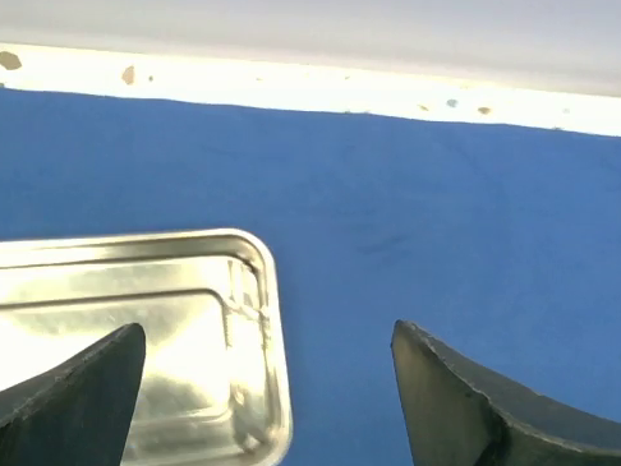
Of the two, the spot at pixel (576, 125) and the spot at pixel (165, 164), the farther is the spot at pixel (576, 125).
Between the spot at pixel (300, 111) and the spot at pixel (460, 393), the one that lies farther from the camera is the spot at pixel (300, 111).
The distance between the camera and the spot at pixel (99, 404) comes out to 10.8 centimeters.
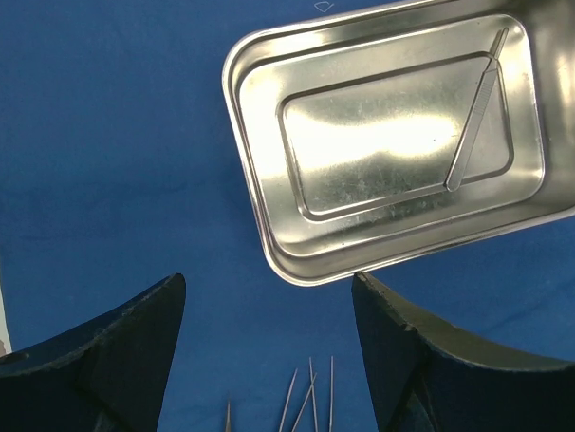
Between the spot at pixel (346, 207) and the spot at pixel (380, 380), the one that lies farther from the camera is the spot at pixel (346, 207).
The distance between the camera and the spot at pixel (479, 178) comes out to 28.4 centimeters.
